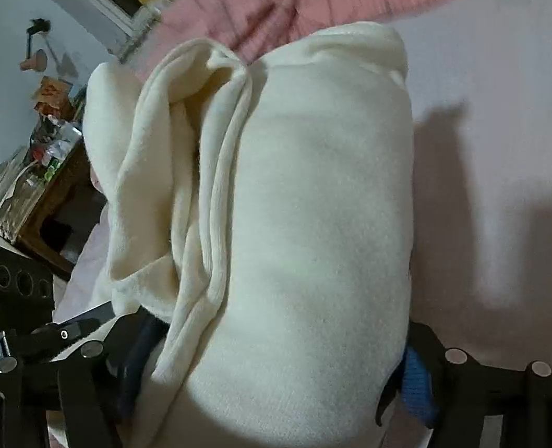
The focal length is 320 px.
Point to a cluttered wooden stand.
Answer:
(51,174)

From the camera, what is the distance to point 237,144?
9.8cm

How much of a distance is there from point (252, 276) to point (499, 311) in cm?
12.5

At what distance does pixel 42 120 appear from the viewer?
1338 mm

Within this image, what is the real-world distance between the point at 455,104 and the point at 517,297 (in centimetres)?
15.9

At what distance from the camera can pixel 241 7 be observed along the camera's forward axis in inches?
19.11

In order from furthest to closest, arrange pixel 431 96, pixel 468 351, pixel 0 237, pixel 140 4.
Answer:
1. pixel 140 4
2. pixel 0 237
3. pixel 431 96
4. pixel 468 351

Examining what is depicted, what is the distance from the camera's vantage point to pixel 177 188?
0.322ft

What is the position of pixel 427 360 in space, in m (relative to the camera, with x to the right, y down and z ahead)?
(0.040, 0.037, 0.073)

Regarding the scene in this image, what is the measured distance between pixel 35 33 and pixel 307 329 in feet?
6.297

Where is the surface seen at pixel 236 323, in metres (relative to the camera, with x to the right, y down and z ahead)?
(-0.010, 0.026, 0.080)

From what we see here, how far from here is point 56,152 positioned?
4.003 ft

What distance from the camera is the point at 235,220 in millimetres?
90

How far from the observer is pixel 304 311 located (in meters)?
0.076

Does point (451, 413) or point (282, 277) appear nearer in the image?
point (451, 413)

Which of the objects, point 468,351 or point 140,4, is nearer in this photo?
point 468,351

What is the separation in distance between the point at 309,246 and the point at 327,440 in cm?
5.1

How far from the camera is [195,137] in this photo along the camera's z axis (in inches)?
4.08
